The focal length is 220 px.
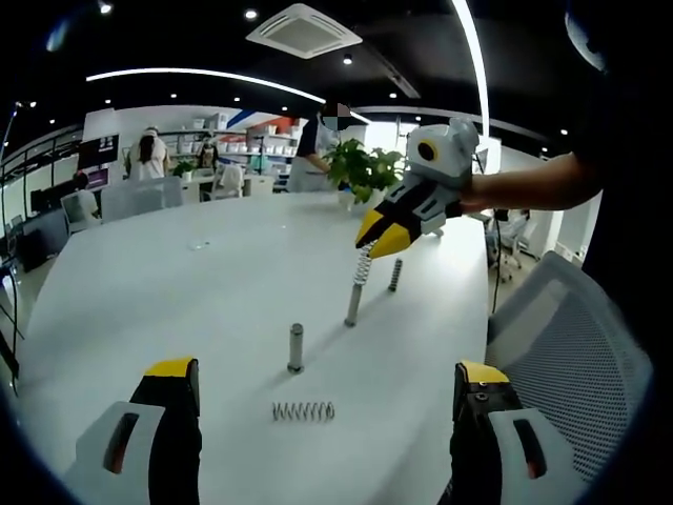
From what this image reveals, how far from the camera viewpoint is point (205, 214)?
0.759m

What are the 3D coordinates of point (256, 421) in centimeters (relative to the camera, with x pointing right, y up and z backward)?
(-6.5, -13.6, -14.5)

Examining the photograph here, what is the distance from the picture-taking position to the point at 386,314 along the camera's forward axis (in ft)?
1.035

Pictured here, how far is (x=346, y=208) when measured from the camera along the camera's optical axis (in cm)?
95.8

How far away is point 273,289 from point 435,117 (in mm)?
5732

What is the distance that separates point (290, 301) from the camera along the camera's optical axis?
0.321m

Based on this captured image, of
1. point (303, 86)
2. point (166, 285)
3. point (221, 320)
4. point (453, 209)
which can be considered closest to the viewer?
point (453, 209)

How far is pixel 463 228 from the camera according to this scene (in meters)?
1.058

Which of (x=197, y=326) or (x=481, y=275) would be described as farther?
(x=481, y=275)

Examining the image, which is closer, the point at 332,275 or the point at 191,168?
the point at 332,275

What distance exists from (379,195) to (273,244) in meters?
0.531

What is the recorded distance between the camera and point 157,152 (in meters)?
1.451

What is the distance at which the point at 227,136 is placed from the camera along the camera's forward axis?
3.988 m

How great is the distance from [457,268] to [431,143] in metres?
0.406

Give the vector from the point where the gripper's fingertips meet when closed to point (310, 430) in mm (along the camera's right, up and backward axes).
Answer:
(-22, -83, -31)

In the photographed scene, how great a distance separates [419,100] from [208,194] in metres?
4.783

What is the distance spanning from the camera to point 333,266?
44.5cm

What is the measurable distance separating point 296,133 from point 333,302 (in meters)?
5.960

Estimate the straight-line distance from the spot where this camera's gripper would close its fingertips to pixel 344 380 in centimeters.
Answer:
10.6

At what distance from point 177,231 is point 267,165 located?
3948 millimetres

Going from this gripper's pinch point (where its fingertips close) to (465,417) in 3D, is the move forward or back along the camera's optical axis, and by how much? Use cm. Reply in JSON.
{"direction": "back", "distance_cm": 5.6}

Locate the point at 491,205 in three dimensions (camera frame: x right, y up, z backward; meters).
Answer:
(0.224, 0.079, -0.250)

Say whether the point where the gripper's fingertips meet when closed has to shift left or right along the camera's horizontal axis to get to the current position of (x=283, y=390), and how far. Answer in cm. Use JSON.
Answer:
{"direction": "left", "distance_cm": 5.0}

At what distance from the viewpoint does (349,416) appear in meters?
0.163

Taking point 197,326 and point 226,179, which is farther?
point 226,179

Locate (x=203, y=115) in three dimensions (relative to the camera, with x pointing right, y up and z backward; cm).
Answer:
(-284.4, 321.4, -348.8)

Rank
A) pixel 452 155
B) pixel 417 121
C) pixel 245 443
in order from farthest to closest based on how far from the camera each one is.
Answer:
1. pixel 417 121
2. pixel 452 155
3. pixel 245 443
